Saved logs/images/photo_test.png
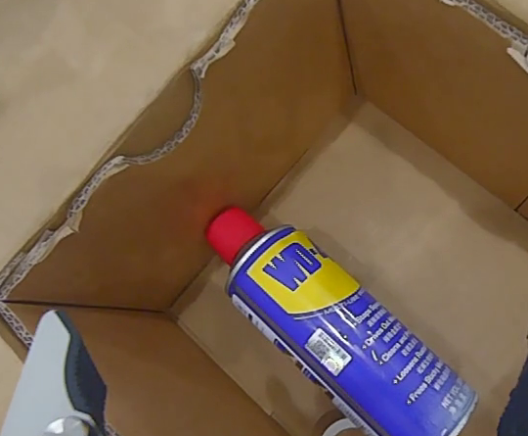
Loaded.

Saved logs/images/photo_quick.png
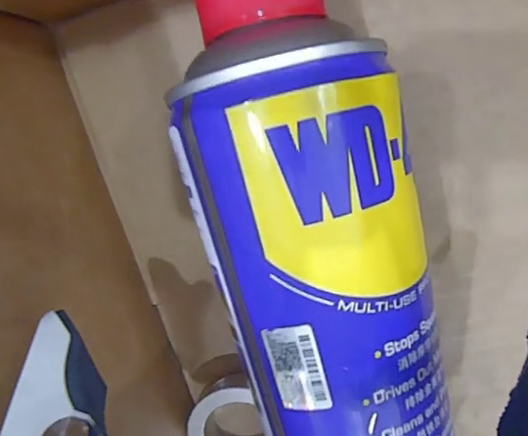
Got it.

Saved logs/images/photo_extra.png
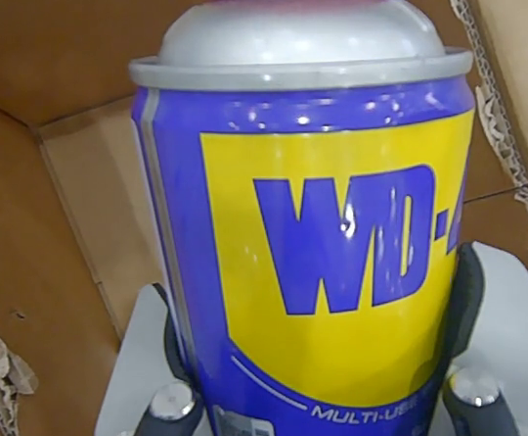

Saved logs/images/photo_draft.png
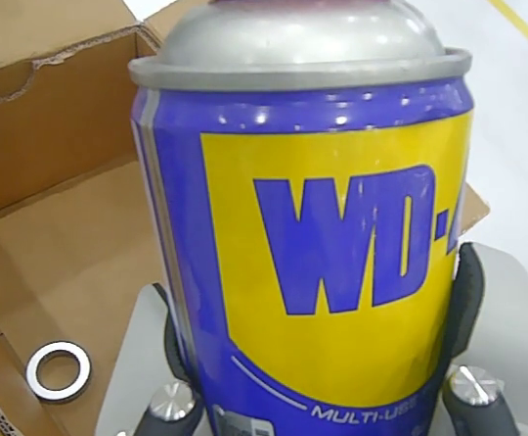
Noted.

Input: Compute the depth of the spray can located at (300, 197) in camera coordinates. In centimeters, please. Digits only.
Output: 7.2
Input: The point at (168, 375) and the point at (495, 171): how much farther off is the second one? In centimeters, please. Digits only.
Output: 142.7
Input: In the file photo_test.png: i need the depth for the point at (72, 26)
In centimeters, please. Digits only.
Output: 23.6
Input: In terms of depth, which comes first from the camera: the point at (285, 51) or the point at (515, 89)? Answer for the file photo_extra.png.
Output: point at (285, 51)
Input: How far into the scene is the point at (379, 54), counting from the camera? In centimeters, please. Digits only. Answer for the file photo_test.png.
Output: 27.7
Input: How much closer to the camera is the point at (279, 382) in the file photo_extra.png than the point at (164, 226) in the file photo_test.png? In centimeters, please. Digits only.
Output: 19.6
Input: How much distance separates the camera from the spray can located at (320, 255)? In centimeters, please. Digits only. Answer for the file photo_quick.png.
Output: 11.5
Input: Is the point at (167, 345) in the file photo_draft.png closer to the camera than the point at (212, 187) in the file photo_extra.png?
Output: nope
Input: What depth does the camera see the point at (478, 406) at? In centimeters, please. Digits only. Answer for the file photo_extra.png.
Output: 7.3
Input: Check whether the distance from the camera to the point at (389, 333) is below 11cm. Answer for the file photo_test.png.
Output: nope
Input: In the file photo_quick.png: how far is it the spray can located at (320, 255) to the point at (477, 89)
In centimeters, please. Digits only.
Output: 8.7
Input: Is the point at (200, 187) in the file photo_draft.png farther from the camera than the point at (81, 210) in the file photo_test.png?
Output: nope
